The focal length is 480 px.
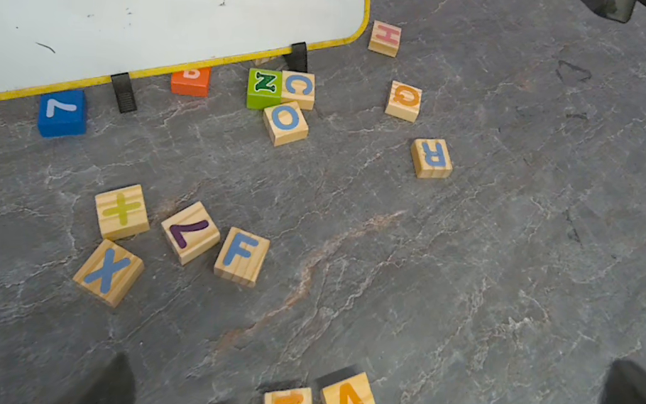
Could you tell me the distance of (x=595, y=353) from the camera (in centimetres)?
37.9

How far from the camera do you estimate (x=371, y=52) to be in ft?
1.571

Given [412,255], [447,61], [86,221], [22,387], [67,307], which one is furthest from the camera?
[447,61]

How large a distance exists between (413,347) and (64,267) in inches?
9.58

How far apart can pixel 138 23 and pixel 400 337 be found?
300 millimetres

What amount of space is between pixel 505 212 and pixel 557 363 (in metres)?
0.116

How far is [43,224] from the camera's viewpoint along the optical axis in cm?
34.9

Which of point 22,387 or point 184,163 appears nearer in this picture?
point 22,387

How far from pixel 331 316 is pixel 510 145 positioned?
238 mm

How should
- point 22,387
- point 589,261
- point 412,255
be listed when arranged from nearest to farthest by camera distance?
point 22,387, point 412,255, point 589,261

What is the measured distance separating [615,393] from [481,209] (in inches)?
13.27

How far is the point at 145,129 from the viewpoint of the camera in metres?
0.396

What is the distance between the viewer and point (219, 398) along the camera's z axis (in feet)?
1.060

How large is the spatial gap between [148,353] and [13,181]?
0.155 m

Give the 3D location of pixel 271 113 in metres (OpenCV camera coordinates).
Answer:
(-0.043, -0.072, 0.406)

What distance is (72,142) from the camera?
1.245ft

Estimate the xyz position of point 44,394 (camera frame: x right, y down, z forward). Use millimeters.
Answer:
(-160, 101, 309)

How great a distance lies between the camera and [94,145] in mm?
382

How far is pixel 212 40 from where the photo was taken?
0.401m

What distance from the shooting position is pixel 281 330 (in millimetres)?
346

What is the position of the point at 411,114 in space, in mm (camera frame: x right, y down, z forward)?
(84, -78, 438)
